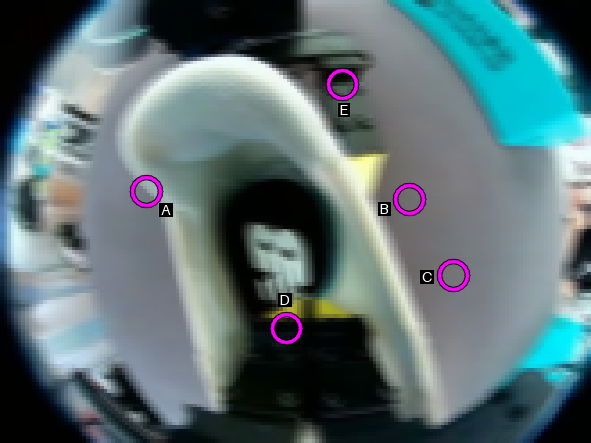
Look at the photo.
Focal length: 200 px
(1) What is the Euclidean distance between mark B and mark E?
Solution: around 98mm
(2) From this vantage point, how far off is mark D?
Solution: around 77mm
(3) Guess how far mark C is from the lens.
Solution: around 134mm
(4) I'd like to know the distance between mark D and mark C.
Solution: around 150mm
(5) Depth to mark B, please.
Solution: around 137mm
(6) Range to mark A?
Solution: around 147mm
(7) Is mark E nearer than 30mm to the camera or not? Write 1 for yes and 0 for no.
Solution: 0
